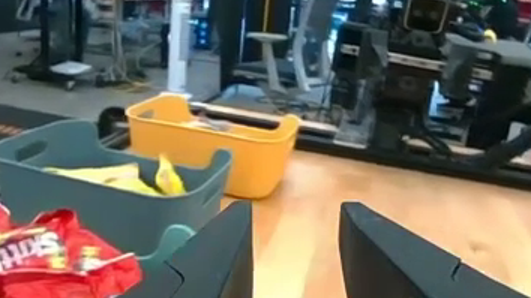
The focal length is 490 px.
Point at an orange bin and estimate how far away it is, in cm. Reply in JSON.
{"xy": [164, 134], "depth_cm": 56.5}
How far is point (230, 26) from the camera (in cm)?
344.3
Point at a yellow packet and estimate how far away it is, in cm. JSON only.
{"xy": [168, 178], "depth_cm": 46.0}
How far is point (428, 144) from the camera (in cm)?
77.2
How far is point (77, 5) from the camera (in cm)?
422.9
